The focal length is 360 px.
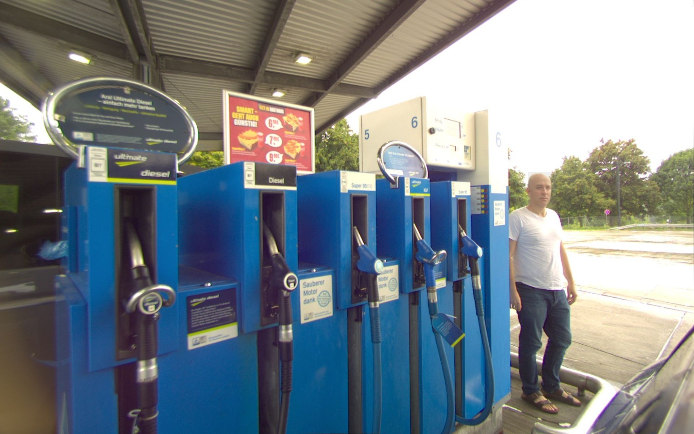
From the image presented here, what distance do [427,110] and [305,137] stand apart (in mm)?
644

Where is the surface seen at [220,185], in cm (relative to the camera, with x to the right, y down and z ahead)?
(-876, -189, 2572)

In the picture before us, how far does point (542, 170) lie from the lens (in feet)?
9.46

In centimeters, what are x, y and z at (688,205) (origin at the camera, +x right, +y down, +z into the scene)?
(4910, -103, 5097)

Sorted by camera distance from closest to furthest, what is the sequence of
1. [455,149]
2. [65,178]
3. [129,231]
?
1. [129,231]
2. [455,149]
3. [65,178]

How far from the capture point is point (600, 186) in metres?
47.6

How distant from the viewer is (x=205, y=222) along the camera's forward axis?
215 centimetres

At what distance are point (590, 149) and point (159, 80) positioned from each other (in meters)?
67.1

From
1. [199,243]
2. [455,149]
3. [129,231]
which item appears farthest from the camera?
[199,243]

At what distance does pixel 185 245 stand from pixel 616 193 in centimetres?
6218

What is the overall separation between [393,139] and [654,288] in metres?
8.35

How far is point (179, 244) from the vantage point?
2.24 m

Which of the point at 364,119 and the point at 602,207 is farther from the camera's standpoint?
the point at 602,207

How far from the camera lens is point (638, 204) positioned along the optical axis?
156 ft

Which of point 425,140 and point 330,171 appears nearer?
point 330,171

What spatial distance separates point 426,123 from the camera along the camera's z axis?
6.45ft

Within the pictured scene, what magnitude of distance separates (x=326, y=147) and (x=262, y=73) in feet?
1.30

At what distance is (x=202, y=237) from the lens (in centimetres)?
224

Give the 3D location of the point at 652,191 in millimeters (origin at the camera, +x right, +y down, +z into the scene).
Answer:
(41168, -2787, 47600)

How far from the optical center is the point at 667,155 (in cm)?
5117

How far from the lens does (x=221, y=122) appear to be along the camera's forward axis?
3.37ft

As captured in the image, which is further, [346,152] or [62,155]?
[62,155]

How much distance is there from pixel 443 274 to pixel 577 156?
170 ft
